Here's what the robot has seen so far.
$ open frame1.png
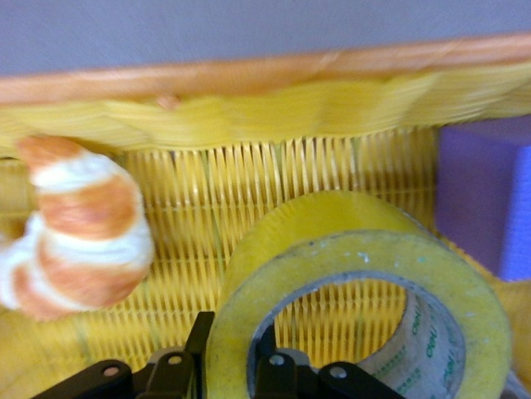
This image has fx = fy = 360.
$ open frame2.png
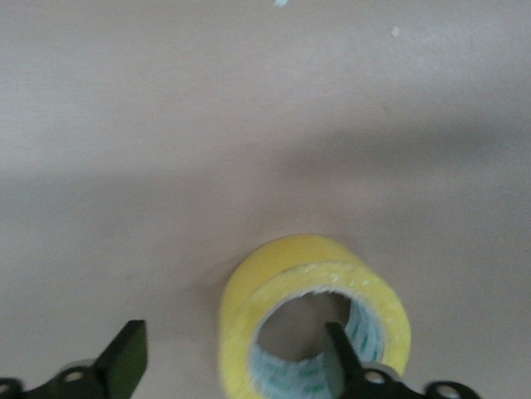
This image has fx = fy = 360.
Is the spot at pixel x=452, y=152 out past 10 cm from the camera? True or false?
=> True
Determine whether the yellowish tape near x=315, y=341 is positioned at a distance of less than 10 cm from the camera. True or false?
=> False
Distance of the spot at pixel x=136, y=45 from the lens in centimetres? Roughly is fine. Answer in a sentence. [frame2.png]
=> I'd estimate 20 cm.
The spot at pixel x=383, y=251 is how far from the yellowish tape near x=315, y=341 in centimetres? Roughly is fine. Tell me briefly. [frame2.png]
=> Straight line: 8 cm.
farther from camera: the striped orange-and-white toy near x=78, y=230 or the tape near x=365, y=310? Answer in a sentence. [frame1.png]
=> The tape is deeper.
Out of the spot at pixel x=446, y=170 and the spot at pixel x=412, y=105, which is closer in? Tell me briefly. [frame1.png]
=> Should be the spot at pixel x=412, y=105.
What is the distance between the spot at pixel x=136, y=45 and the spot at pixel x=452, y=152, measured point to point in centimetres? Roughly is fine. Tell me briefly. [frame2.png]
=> Close to 20 cm.
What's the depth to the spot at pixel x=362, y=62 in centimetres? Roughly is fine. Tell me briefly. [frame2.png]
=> 22 cm or so.
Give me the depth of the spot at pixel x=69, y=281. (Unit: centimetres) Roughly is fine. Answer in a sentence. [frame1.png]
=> That's 16 cm.
